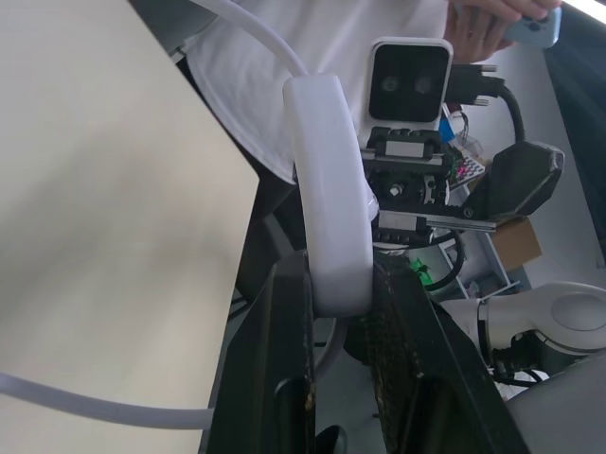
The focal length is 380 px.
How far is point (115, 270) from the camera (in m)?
0.307
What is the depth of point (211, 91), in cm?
68.0
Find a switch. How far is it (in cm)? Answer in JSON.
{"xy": [327, 218], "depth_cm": 8.3}
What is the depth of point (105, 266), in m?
0.299
